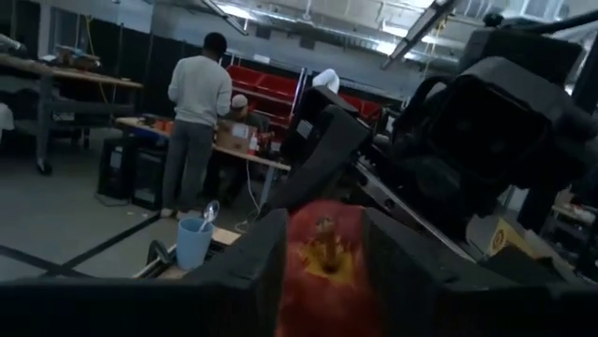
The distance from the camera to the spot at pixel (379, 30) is 4.41 metres.
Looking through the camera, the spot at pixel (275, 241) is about 0.08 metres away.
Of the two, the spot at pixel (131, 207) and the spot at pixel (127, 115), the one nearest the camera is the spot at pixel (131, 207).
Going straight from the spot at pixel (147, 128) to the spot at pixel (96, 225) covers 0.94 metres.
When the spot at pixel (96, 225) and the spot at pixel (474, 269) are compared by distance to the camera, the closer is the spot at pixel (474, 269).
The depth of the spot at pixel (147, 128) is 2.77 metres.
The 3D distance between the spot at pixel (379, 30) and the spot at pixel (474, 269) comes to 4.94 metres.
